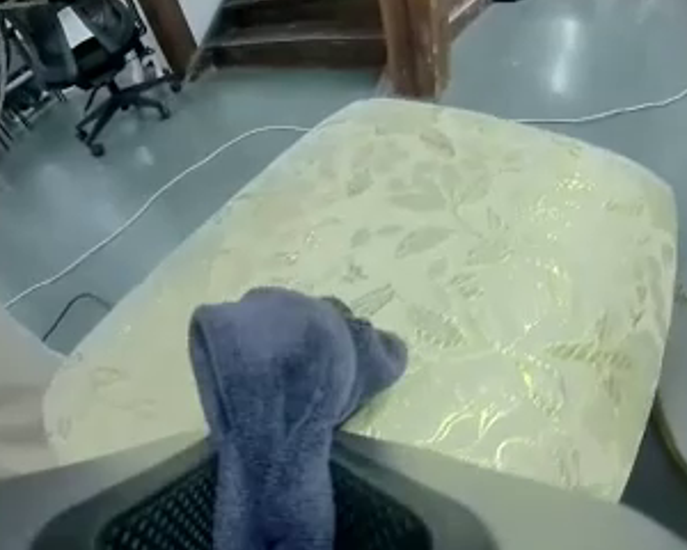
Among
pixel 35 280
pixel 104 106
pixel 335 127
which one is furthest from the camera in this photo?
pixel 104 106

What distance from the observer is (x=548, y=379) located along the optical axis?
0.124 m

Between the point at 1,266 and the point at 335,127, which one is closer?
the point at 335,127

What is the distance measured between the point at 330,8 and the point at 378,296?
165.6cm

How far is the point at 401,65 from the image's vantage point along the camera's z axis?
103.1cm

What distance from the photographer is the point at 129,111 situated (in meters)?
1.616

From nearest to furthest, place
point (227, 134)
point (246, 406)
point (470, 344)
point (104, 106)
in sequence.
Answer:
point (246, 406) < point (470, 344) < point (227, 134) < point (104, 106)

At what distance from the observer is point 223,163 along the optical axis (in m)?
1.060

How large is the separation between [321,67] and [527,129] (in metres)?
1.434

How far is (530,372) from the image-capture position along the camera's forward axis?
0.415 ft

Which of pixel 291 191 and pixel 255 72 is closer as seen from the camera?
pixel 291 191

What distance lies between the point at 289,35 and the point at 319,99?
1.599ft

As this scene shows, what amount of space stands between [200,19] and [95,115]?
81.6 centimetres

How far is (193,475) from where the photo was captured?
2.94 inches

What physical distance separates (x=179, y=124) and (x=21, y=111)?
8.928 ft

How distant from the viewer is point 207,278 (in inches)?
6.93

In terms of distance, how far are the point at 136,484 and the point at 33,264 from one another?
1379 mm

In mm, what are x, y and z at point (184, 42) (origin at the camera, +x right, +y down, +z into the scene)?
(-815, -1281, 1530)

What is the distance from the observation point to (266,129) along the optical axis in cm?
114.0

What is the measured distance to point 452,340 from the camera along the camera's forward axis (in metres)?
0.138

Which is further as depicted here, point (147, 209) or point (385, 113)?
point (147, 209)

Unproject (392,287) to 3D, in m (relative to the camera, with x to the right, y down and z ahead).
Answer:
(0.022, 0.006, 0.156)

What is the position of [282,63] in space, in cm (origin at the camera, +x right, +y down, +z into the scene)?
(-25.1, -99.8, 145.9)
